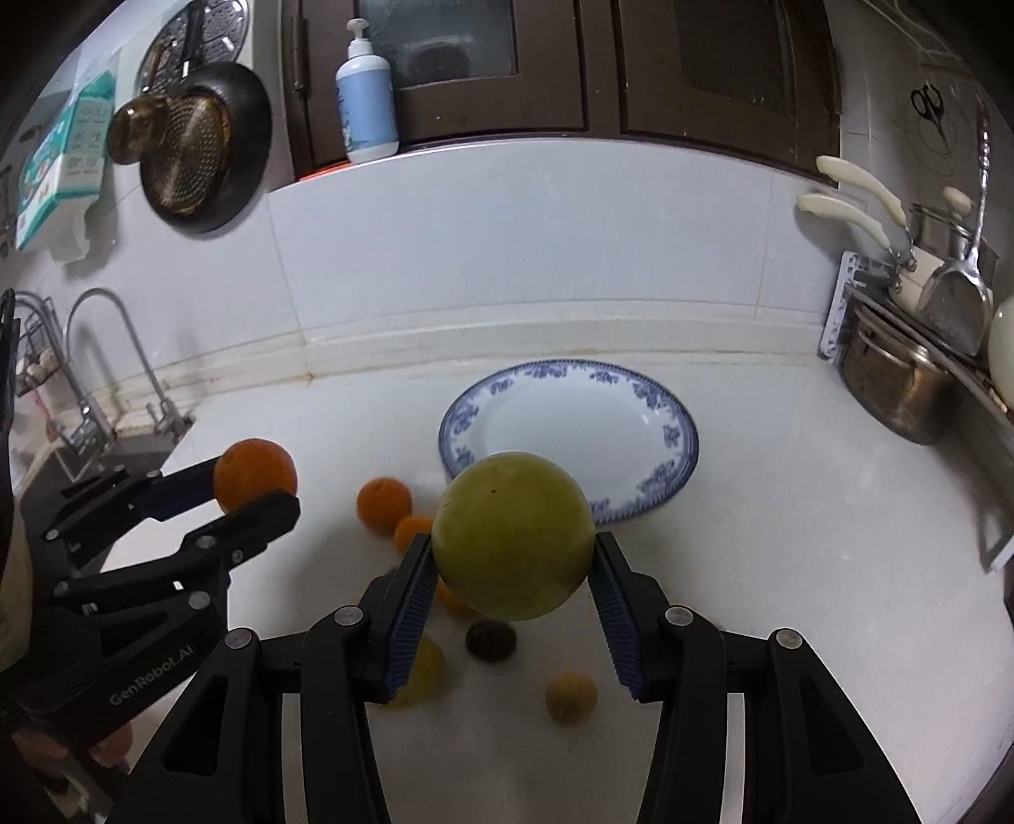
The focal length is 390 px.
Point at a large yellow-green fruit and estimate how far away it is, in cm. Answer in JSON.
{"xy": [512, 533], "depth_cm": 9.2}
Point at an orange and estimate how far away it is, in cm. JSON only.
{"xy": [255, 468], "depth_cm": 13.0}
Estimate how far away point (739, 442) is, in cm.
31.3
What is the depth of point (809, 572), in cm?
20.4
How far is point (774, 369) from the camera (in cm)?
40.5
